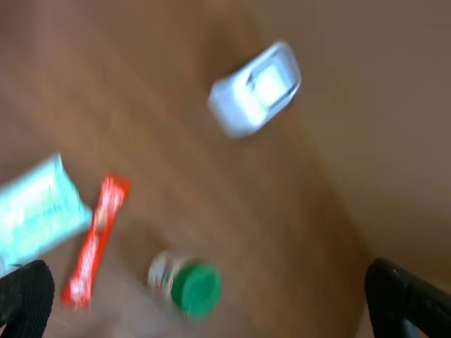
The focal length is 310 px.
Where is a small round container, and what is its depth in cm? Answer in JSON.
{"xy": [184, 278], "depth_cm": 36.3}
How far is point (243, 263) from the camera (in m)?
0.553
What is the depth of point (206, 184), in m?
0.493
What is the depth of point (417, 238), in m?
0.754
